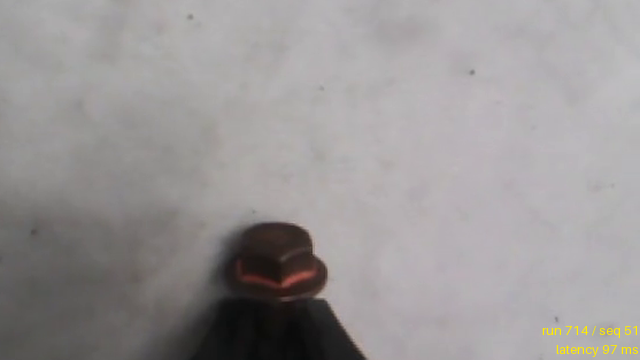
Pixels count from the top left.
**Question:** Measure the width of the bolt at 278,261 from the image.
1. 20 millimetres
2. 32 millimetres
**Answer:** 1. 20 millimetres

